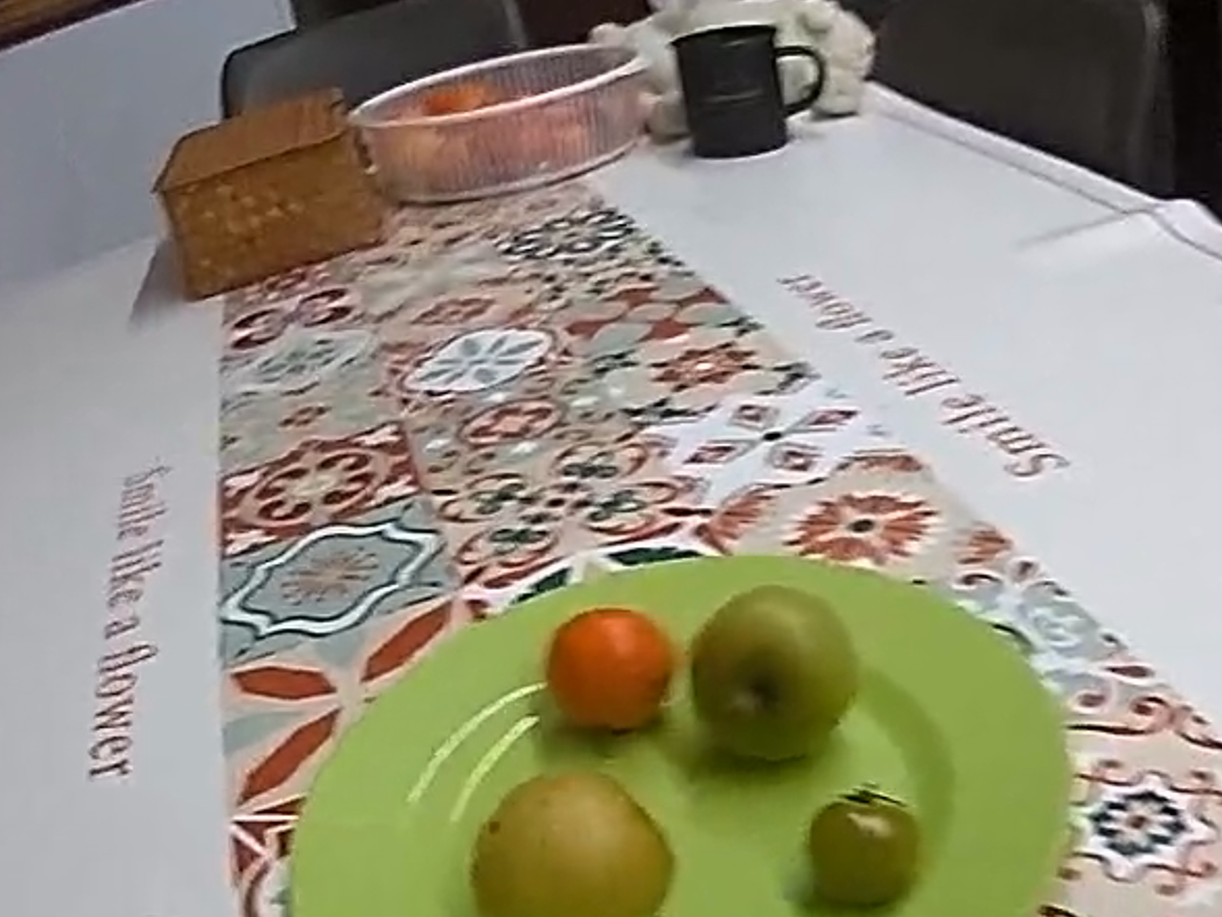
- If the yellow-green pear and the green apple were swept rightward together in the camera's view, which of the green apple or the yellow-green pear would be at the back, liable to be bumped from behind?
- The yellow-green pear.
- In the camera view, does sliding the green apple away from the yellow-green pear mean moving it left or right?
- Right.
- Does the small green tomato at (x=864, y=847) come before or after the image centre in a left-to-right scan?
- After.
